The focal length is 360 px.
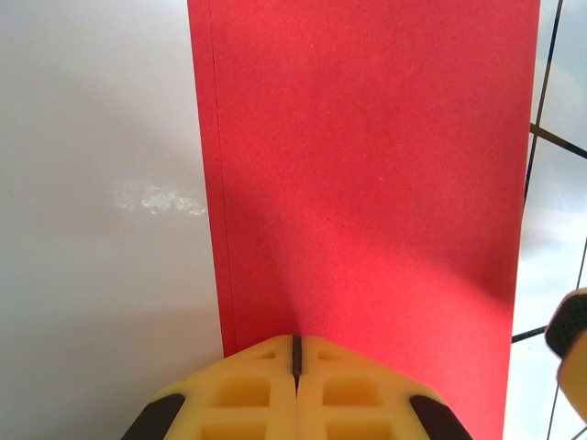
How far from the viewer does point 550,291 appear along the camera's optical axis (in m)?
0.200

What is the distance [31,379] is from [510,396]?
0.213 m

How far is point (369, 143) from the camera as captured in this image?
10.0cm

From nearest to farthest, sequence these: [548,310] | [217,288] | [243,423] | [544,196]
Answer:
[243,423]
[217,288]
[544,196]
[548,310]

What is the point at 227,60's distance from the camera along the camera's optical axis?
0.073m

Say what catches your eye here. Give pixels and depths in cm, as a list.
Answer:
- paper (367, 165): 10.1 cm

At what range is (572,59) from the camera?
6.73 inches

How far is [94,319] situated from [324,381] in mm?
45

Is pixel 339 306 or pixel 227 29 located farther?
pixel 339 306

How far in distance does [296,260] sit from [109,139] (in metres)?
0.049

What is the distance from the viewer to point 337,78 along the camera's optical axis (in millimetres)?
91

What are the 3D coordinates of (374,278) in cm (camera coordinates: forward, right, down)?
(10.9, 2.5, 1.7)

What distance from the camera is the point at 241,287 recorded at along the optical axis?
0.272ft

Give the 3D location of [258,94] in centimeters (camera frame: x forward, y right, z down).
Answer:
(7.8, -0.7, -2.7)

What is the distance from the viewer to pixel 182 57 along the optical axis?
0.069m

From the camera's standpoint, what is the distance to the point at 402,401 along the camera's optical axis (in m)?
0.061

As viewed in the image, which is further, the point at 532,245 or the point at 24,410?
the point at 532,245

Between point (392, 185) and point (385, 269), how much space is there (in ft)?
0.084
